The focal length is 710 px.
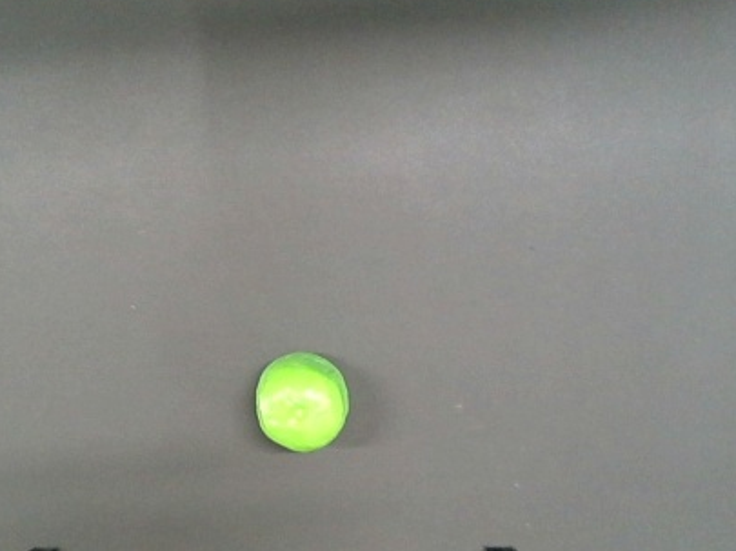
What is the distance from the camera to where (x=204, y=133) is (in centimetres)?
58.2

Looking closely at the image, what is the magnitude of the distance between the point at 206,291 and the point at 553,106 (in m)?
0.32

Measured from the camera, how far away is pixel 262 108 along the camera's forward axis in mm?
584

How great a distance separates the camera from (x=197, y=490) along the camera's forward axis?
23.40 inches

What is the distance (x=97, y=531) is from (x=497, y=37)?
54.1 cm

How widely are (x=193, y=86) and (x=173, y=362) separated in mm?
231

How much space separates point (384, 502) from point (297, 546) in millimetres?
86

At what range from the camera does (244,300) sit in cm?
59.0

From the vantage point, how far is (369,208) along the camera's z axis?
59.3 centimetres

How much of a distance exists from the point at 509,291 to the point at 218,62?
0.31 m

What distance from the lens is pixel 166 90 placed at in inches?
22.78

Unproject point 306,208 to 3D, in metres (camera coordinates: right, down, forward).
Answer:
(-0.052, -0.055, 0.589)

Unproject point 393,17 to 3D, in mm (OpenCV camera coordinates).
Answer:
(19, -208, 587)

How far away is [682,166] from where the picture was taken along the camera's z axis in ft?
1.99

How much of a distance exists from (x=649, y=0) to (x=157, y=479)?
1.870ft

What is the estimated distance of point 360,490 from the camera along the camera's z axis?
23.73 inches

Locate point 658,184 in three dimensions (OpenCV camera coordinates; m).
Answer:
(0.237, -0.074, 0.605)

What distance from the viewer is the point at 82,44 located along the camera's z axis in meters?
0.57
